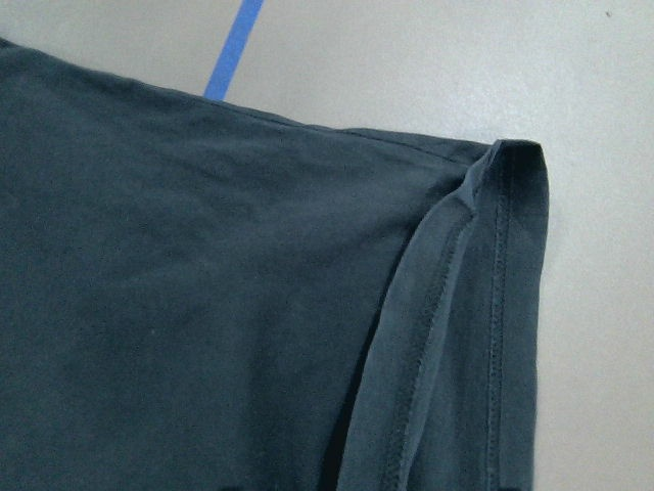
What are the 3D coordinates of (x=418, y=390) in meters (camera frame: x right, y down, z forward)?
(0.036, 0.058, 0.187)

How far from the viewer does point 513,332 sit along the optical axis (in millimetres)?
201

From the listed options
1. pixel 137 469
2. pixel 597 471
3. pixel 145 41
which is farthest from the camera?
pixel 145 41

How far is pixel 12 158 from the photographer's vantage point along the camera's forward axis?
204mm

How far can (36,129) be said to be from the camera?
0.208 metres

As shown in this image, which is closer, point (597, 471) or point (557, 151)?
point (597, 471)

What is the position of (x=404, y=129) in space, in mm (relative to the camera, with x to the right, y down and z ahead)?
(37, -56, 232)

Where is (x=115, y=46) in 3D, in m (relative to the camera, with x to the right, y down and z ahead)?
(-0.104, -0.097, 0.231)

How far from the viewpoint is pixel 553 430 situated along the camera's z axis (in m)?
0.199

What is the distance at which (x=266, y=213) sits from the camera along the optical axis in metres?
0.206

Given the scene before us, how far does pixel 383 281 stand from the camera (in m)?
0.201

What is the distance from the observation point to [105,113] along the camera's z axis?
215 millimetres

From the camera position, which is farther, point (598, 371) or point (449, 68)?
point (449, 68)

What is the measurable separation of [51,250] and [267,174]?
93 millimetres

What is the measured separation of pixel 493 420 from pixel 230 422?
10.5cm

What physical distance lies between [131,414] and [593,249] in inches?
8.38

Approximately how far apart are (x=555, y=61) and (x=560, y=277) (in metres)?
0.117

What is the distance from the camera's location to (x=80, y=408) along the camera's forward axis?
176 millimetres

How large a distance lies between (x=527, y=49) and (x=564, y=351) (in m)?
0.156

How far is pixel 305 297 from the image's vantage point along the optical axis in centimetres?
19.5

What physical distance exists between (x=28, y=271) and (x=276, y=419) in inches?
4.50

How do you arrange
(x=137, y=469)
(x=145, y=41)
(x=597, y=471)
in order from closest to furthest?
1. (x=137, y=469)
2. (x=597, y=471)
3. (x=145, y=41)

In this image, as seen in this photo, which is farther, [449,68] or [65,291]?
[449,68]
